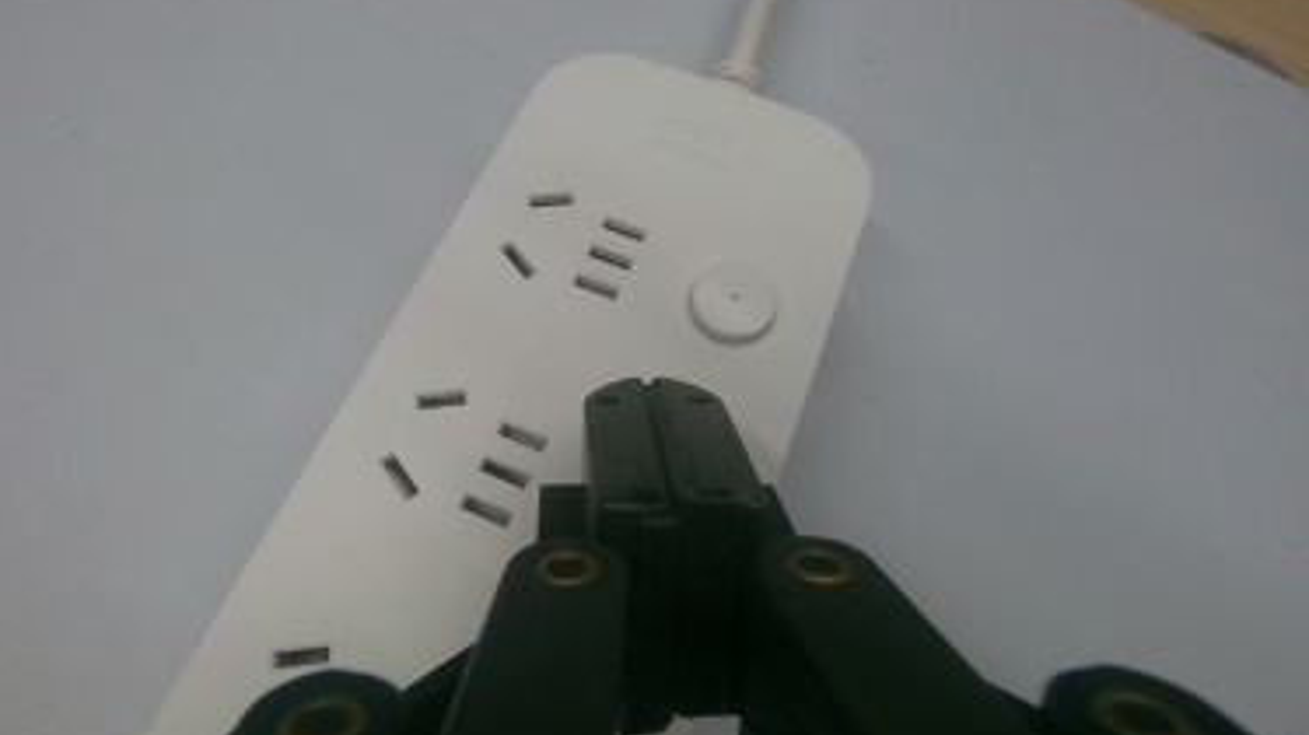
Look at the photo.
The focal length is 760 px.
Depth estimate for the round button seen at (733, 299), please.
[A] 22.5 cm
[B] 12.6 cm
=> B
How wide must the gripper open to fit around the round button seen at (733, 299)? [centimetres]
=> 1.4 cm
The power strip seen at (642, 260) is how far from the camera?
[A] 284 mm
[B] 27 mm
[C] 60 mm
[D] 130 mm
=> D
